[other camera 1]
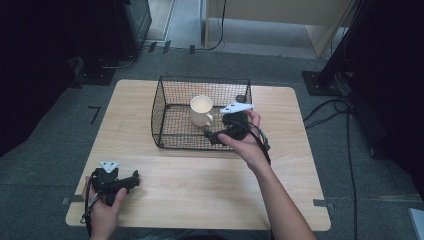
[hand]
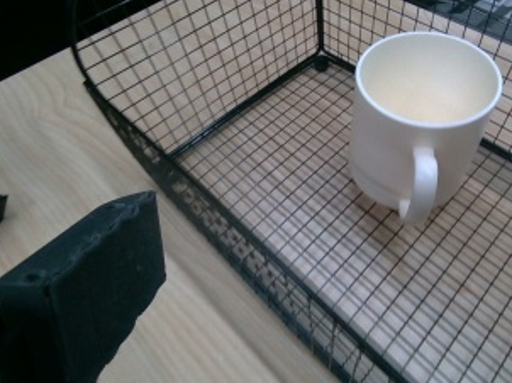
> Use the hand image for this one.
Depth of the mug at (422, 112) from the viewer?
10.4 inches
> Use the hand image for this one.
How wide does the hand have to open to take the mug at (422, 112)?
2.9 inches
